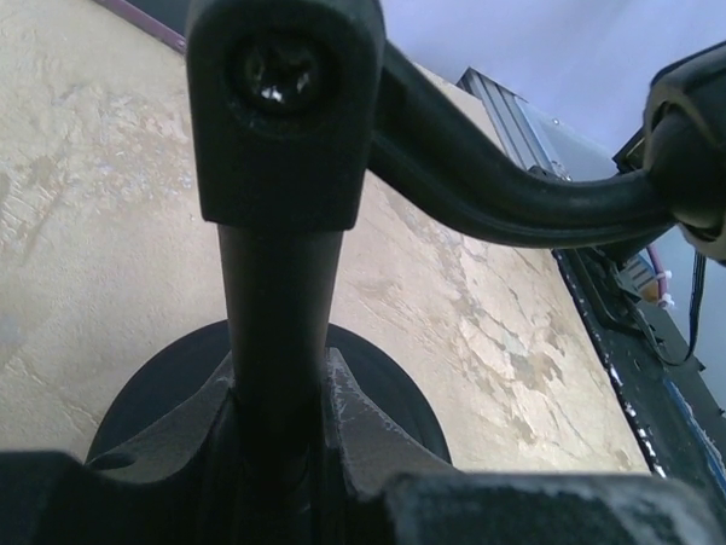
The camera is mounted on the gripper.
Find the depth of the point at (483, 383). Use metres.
Around 0.293 m
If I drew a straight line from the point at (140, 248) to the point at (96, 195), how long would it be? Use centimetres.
Around 3.3 cm
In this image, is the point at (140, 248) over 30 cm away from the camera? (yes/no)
No
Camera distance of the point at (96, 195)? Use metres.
Around 0.223 m
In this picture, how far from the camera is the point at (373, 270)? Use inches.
Around 11.9 in
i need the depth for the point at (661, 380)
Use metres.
Around 0.405 m
